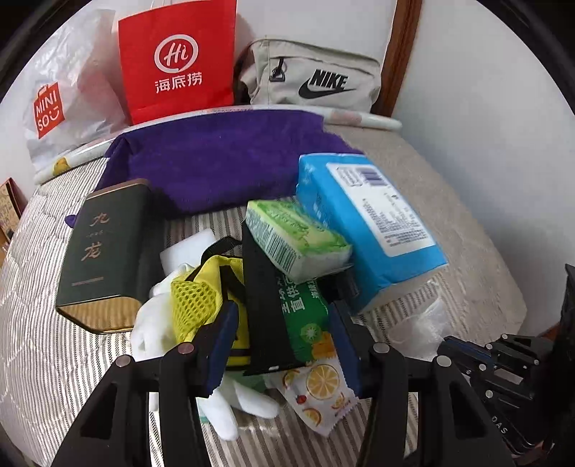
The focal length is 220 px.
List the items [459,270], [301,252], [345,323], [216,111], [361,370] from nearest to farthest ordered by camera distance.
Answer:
[361,370] → [345,323] → [301,252] → [459,270] → [216,111]

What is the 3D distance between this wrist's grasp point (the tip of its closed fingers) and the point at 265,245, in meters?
0.042

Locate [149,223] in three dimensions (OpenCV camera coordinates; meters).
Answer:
(-0.112, -0.021, 0.158)

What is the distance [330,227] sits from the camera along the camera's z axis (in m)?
0.187

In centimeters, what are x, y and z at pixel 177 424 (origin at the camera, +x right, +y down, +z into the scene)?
(-2.9, 4.7, 4.0)

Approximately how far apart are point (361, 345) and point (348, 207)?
0.120 m

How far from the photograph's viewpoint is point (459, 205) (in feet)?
1.076

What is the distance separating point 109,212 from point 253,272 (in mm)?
131

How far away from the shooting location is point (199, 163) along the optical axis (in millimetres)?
274

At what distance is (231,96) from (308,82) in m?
0.162

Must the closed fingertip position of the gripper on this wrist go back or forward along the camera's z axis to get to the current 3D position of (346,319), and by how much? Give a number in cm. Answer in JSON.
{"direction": "back", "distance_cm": 3.3}

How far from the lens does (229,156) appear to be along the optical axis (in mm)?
288

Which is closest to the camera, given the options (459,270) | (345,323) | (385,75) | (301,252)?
(345,323)

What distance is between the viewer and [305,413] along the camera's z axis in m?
0.119

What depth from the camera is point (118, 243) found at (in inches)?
4.82

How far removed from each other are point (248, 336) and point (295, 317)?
3.0cm

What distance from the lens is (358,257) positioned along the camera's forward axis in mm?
152

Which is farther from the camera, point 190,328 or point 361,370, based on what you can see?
point 190,328

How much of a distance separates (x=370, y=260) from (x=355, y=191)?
0.071m

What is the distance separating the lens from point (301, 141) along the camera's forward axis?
0.319m

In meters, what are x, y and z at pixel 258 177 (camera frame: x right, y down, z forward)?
(-0.026, -0.075, 0.221)

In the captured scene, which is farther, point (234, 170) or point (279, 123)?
point (279, 123)

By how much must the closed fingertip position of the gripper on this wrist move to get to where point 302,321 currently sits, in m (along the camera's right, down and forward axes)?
(0.011, 0.007, -0.008)

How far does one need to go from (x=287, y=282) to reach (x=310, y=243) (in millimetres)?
29

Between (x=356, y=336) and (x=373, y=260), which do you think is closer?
(x=356, y=336)

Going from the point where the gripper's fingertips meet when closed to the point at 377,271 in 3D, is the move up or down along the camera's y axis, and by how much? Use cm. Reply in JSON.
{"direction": "up", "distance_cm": 2.0}

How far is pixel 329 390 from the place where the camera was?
0.135m
